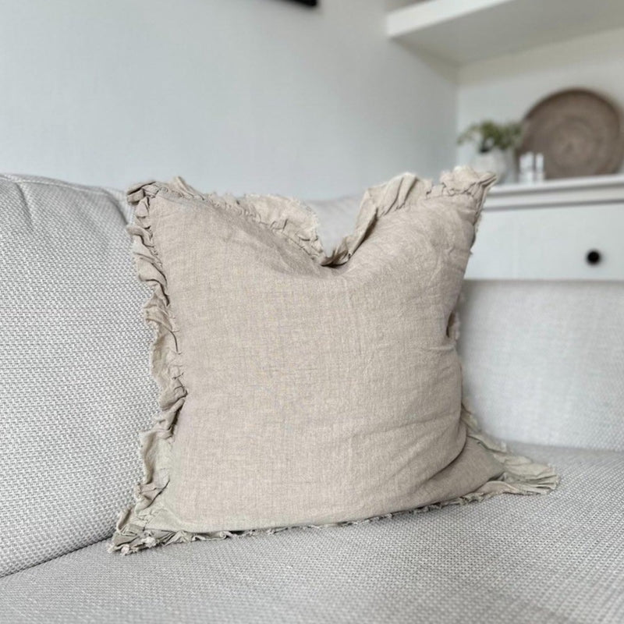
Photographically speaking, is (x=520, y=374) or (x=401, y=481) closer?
(x=401, y=481)

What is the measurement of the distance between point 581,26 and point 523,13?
0.88ft

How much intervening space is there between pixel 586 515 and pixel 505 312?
43 cm

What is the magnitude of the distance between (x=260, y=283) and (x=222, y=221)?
0.29 feet

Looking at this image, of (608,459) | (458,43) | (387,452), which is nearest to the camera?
(387,452)

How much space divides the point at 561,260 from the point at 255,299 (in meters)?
1.28

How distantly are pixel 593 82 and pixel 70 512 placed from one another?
1925 mm

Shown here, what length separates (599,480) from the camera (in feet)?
2.66

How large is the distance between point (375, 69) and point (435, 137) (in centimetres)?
37

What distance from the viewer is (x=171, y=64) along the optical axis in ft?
4.41

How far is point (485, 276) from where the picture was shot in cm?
184

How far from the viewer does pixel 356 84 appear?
5.93ft

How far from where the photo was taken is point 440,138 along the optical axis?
217cm

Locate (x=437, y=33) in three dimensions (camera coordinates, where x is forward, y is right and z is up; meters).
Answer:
(1.91, 0.37, 0.82)

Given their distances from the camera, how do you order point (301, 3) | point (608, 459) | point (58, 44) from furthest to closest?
point (301, 3)
point (58, 44)
point (608, 459)

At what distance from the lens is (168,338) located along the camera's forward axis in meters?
0.76

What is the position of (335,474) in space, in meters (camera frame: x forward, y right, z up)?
(0.66, 0.02, -0.17)

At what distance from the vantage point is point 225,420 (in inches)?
26.7

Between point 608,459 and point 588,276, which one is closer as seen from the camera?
point 608,459

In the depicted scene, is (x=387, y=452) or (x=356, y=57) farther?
(x=356, y=57)

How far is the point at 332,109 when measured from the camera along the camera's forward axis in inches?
68.2

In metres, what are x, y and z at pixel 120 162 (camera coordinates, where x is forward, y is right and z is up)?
(1.27, -0.38, 0.29)

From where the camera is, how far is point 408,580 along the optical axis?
0.57 meters
